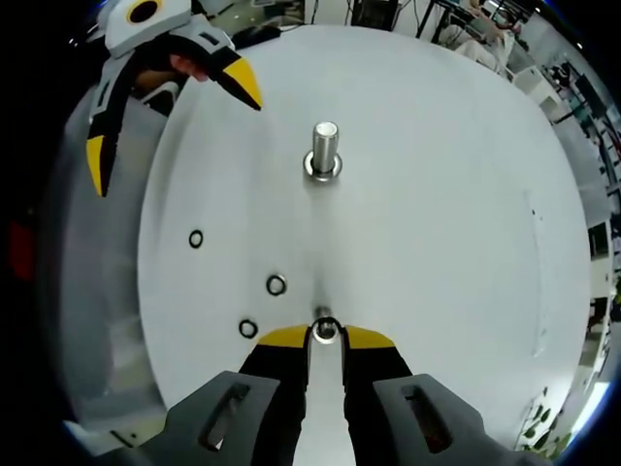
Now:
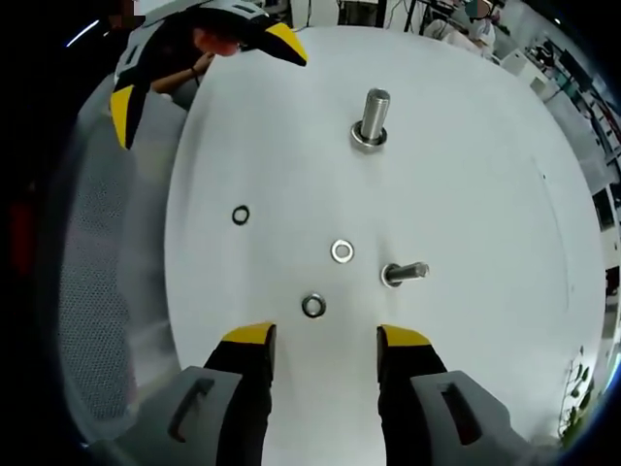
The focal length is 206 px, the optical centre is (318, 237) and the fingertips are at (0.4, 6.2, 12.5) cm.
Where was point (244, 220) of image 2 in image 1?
[198, 244]
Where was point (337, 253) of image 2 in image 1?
[271, 286]
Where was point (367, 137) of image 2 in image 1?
[318, 170]
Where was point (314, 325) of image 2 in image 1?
[250, 343]
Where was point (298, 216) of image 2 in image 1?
[242, 246]
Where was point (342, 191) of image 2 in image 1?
[285, 225]
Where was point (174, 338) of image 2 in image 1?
[142, 334]
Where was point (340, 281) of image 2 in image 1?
[272, 311]
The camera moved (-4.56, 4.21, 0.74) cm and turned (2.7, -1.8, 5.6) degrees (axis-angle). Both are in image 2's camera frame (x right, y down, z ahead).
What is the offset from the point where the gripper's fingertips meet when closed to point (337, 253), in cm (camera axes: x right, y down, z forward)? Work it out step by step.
In image 1: (271, 286)
Lens distortion: small
Without the rotation = (271, 286) rotated by (-2.7, 1.8, -5.6) degrees = (283, 300)
Shift in x = 283 - 337 = -54 px
Pixels from centre = 283 - 318 = -35 px
Depth = (focal length * move right - pixels from centre * move ahead) / shift = (206 * (-4.56) - (-35) * 0.74) / (-54) = (-939.36 - (-25.9)) / (-54) = -913.46 / (-54) = 16.9 cm
Right of the camera = (x - centre x) * depth / focal length = (337 - 318) * 16.9 / 206 = 1.6 cm
Down from the camera = (y - centre y) * depth / focal length = (253 - 237) * 16.9 / 206 = 1.3 cm
From the fingertips = (right, down, depth) - fingertips = (1.6, 1.3, 16.9) - (0.4, 6.2, 12.5) = (1.2, -4.9, 4.4) cm
Between the fingers? no
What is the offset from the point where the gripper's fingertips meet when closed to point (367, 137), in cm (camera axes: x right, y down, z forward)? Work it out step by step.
In image 1: (318, 170)
Lens distortion: too large to triangulate
Depth ≈ 17.5 cm
Right of the camera ≈ 4.7 cm
Down from the camera ≈ -9.5 cm
From the fingertips = (right, down, depth) - fingertips = (4.7, -9.5, 17.5) - (0.4, 6.2, 12.5) = (4.3, -15.7, 5.0) cm
Between the fingers? no
